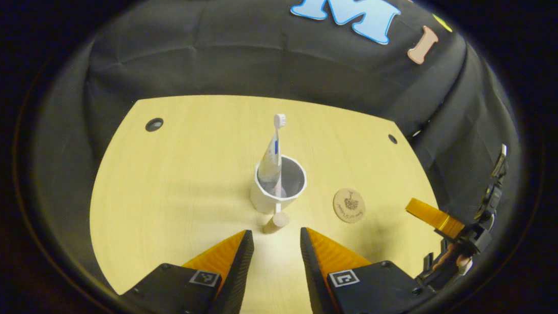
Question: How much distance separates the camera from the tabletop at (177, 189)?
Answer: Approximately 11.0 in

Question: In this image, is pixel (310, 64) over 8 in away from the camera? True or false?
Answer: True

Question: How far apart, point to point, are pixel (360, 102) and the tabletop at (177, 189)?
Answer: Approximately 30.5 in

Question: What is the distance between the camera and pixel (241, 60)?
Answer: Approximately 18.2 in

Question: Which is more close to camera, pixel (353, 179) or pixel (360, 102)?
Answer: Pixel (353, 179)

